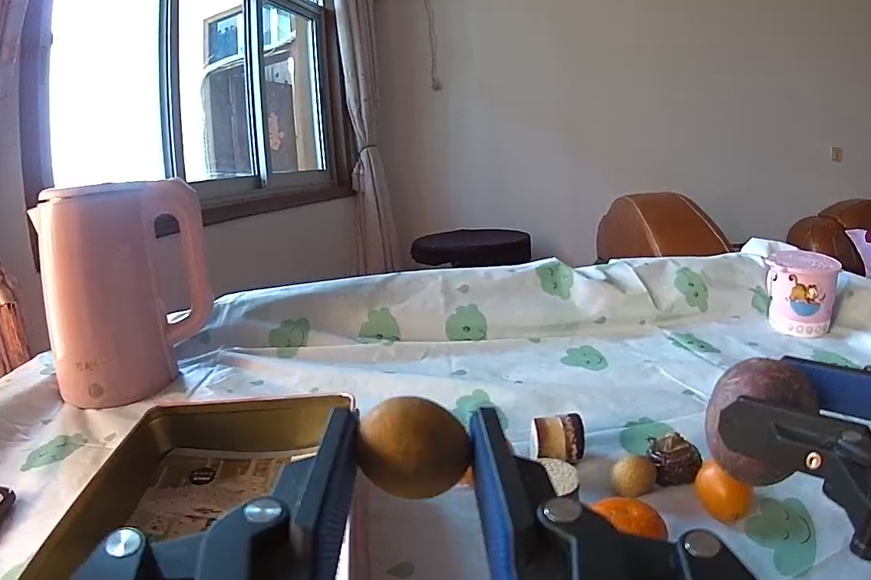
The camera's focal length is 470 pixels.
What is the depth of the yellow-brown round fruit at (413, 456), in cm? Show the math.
True span ≈ 2.4 cm
Edge pixels: (413, 397), (413, 498)
Span in the image = 498 - 397 = 101 px
Depth = focal length × true span / span in the image = 470 × 2.4 / 101 = 11.2 cm
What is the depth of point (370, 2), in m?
2.255
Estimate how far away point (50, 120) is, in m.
0.855
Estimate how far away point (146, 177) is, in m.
1.306
